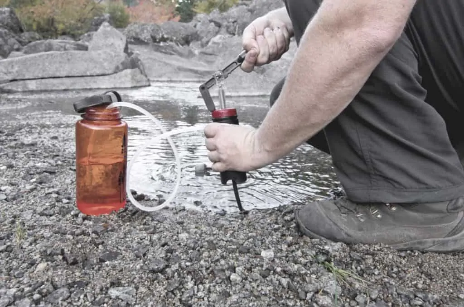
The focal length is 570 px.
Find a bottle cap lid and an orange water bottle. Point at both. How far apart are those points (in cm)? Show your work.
Bottle cap lid: pixel (96, 101), depth ≈ 95.9 cm
Orange water bottle: pixel (100, 155), depth ≈ 101.7 cm
Gap across the image ≈ 9.2 cm
Depth gap = 101.7 − 95.9 = 5.8 cm
Straight-line distance = √(gap across the image² + depth gap²) = √(9.2² + 5.8²) = 10.9 cm
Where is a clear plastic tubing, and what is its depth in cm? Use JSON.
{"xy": [152, 140], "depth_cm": 104.5}
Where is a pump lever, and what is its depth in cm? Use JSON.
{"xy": [213, 81], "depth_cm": 107.0}
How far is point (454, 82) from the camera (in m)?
0.958
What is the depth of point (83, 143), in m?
1.006
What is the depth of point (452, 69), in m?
0.941
